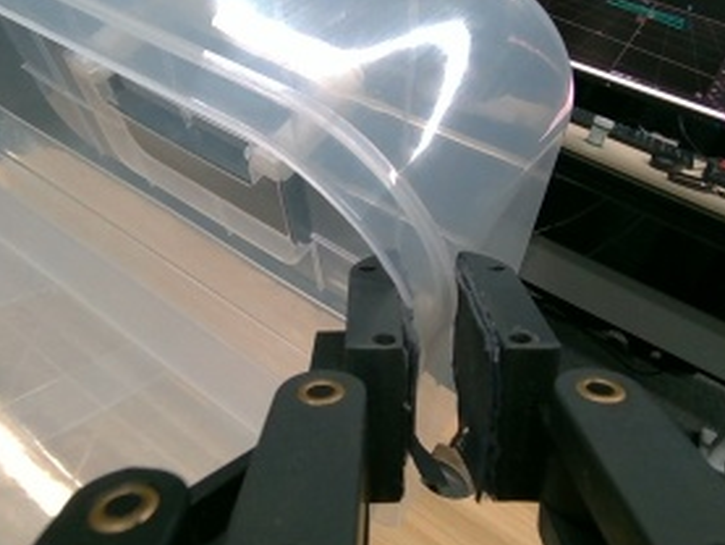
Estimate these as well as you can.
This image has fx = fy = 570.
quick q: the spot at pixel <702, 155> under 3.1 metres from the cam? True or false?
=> True
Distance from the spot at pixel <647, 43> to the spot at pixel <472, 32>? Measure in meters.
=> About 1.48 metres, straight-line.
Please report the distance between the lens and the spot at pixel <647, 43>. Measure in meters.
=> Estimated at 1.35 metres.
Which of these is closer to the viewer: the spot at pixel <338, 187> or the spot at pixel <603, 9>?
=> The closer one is the spot at pixel <338, 187>.
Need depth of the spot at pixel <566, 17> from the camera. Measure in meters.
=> I'd estimate 1.42 metres.
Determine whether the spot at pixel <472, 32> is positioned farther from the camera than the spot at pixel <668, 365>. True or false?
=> False
